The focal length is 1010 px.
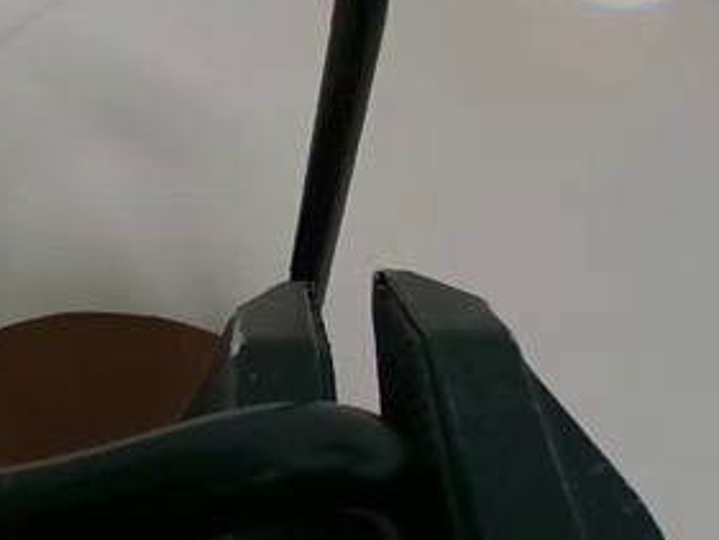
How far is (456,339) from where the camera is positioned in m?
0.079

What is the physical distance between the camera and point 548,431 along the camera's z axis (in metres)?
0.072

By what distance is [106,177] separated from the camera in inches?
9.49

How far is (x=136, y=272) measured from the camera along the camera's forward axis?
22.4cm

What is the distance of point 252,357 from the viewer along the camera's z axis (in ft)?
0.250

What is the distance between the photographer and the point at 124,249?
0.228 metres

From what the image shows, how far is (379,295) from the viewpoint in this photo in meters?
0.093

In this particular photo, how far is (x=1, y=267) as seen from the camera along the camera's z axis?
0.718 ft
